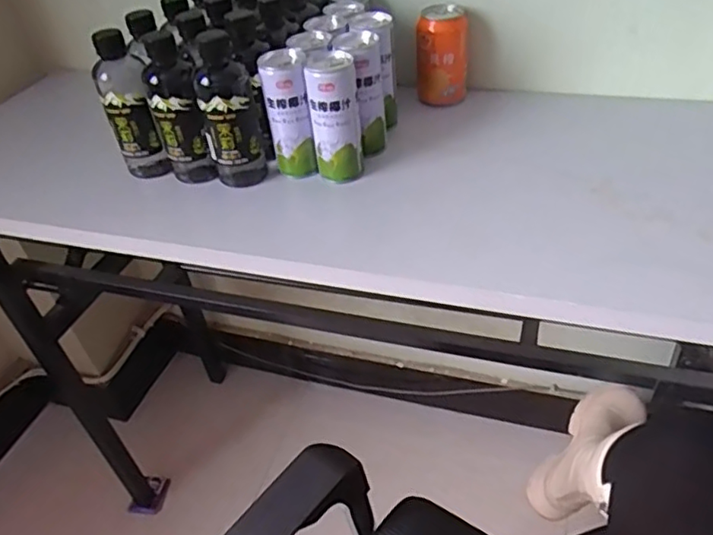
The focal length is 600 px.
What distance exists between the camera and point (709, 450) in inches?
23.04

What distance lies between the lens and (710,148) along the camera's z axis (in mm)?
673

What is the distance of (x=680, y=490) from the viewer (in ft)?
1.93

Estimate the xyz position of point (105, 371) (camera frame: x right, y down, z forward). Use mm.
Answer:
(-578, 239, 1376)

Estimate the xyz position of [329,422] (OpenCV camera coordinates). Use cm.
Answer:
(-6.0, 34.4, 132.9)

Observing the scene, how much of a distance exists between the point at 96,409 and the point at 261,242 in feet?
2.78

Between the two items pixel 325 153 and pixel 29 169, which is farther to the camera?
pixel 29 169

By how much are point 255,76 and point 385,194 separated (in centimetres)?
19.6

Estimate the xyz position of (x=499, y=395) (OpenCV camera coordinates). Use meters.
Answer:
(0.300, 0.268, 1.253)

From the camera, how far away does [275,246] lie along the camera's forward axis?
0.77 m

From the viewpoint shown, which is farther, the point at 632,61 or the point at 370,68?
the point at 632,61

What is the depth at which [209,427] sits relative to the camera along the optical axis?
1335 mm

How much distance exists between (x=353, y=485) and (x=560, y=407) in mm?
728

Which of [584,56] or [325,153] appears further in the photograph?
[584,56]

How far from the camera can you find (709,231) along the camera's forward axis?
1.871 ft

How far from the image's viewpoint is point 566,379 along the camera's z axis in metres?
1.20

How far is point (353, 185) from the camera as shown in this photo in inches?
27.61

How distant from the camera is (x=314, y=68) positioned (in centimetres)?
63.6

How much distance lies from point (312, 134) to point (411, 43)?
9.85 inches

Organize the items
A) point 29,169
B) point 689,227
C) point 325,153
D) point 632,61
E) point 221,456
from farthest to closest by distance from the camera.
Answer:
point 221,456 > point 29,169 > point 632,61 > point 325,153 > point 689,227

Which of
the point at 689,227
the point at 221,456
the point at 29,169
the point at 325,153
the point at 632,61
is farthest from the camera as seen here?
the point at 221,456

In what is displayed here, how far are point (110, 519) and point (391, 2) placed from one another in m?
1.14

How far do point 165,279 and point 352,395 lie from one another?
67.1 centimetres
